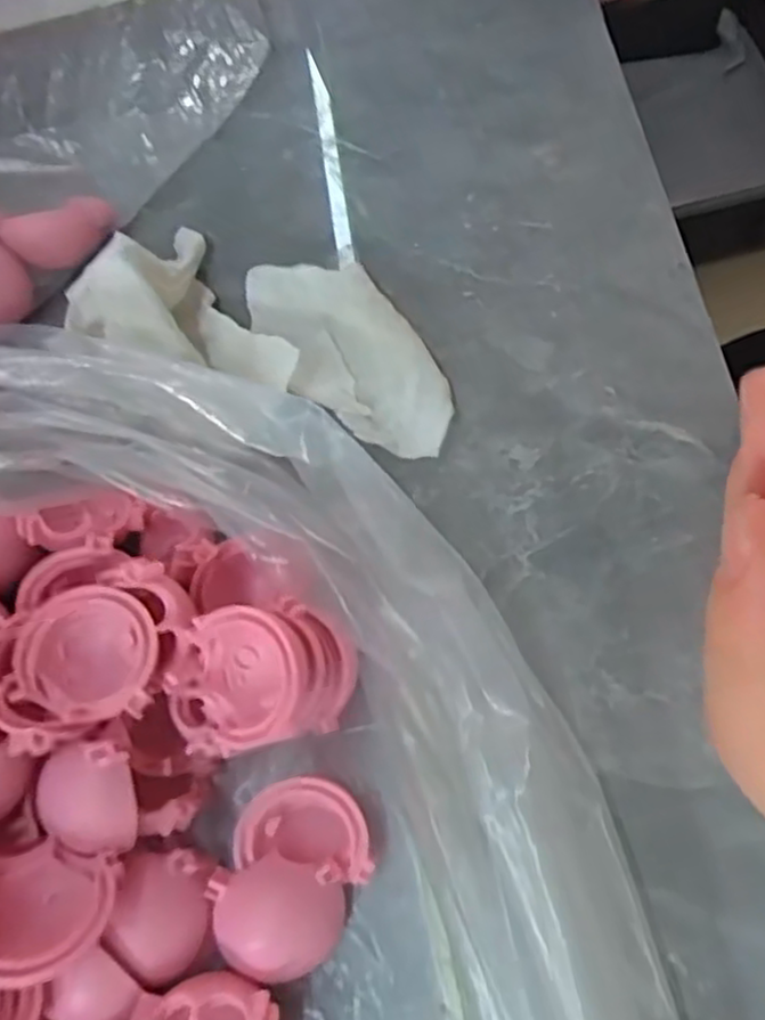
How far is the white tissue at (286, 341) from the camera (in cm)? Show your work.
Edges: (84, 268), (454, 409)
True size: about 11.6 cm
Size in the image = sqrt((454 - 84)^2 + (409 - 268)^2) = 396 px
Focal length: about 810 px
Depth = focal length * true size / size in the image = 810 * 11.6 / 396 = 23.7 cm
